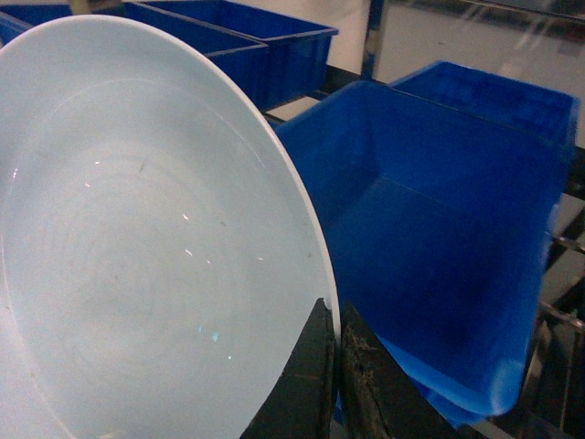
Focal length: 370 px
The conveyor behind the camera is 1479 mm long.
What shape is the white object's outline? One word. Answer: Oval
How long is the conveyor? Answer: 1479 mm
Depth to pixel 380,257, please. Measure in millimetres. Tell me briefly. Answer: Around 553 millimeters.
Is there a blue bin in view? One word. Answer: Yes
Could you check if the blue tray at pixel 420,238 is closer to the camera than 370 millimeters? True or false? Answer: false
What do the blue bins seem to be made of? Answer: Plastic
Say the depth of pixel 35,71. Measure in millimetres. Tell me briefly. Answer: About 121 millimeters.
